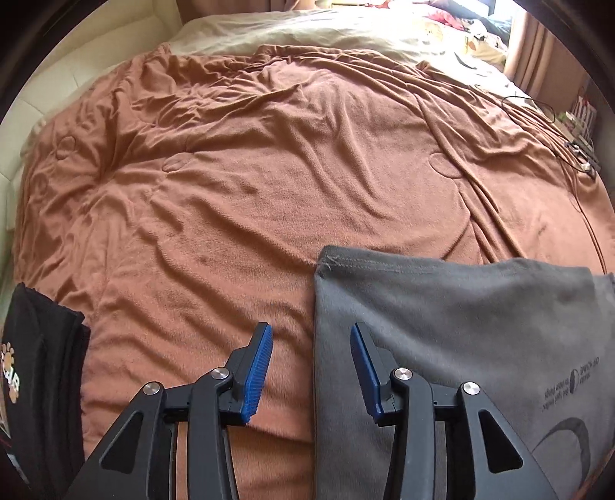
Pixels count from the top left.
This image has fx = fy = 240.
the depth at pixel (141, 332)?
0.169m.
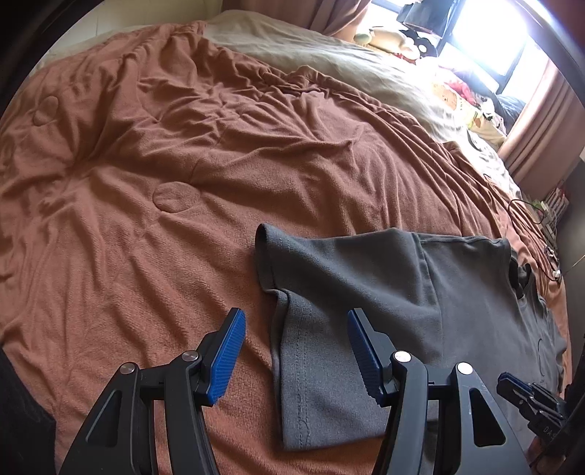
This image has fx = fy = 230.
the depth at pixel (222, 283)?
0.171m.
